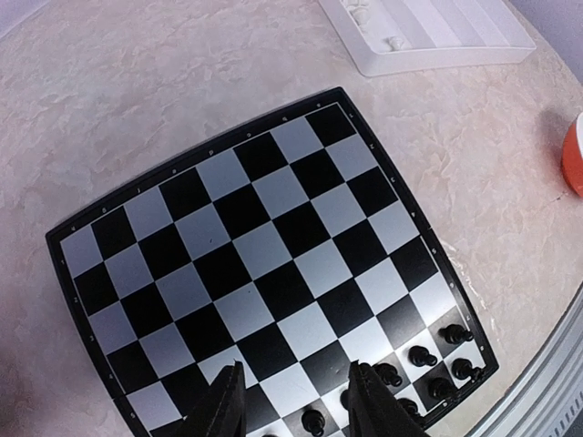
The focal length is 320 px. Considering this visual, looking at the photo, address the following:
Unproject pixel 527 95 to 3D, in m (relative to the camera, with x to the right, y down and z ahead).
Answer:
(0.300, -0.158, 0.313)

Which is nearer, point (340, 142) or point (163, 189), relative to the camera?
point (163, 189)

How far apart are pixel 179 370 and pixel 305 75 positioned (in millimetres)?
269

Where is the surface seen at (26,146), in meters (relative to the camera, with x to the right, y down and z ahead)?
(-0.267, -0.073, 0.240)

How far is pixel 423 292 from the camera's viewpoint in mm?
227

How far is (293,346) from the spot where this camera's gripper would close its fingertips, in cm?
12.1

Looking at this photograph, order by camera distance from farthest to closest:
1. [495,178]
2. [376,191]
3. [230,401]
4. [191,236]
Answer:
[495,178]
[376,191]
[191,236]
[230,401]

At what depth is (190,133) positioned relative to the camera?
256 millimetres

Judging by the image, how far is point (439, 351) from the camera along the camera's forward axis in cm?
21.7

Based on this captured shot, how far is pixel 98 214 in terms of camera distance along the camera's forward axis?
21.7 cm

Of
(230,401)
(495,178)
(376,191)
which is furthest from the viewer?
(495,178)

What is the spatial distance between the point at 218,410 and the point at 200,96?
259 mm

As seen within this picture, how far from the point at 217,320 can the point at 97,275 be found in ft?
0.322

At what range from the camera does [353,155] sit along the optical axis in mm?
246

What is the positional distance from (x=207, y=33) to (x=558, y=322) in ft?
1.571

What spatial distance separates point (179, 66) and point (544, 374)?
0.480 m

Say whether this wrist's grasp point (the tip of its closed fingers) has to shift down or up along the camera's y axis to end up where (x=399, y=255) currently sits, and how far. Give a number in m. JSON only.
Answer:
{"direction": "up", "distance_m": 0.023}

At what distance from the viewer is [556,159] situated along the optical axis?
29.4 cm

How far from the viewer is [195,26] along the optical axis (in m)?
0.285

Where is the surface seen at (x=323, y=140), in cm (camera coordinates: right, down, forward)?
(2.4, -6.1, 24.7)

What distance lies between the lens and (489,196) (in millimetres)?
270

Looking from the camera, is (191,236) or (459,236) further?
(459,236)

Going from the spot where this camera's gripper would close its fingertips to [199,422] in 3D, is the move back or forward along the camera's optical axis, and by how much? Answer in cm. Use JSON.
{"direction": "back", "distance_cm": 3.2}

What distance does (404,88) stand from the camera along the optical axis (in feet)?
0.945

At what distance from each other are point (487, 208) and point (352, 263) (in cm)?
15.4

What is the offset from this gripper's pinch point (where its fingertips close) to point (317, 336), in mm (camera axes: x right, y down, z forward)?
(16, 31, 118)
